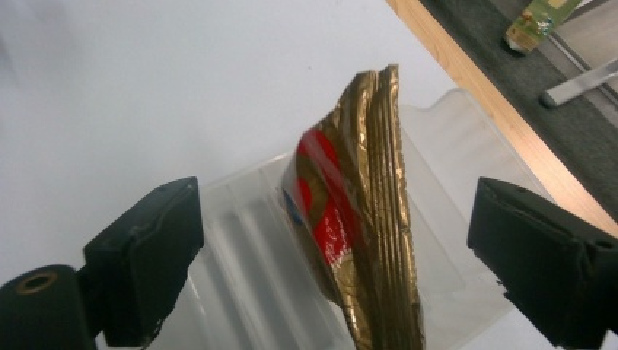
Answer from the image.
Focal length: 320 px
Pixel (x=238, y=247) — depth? 24.9cm
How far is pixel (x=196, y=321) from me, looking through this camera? 22.8cm
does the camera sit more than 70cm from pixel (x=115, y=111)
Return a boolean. false
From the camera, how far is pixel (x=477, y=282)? 26.3cm
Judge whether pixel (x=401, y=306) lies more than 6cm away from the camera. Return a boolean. true
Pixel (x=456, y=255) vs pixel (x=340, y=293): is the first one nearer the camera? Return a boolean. false
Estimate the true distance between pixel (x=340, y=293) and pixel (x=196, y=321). 18.4cm
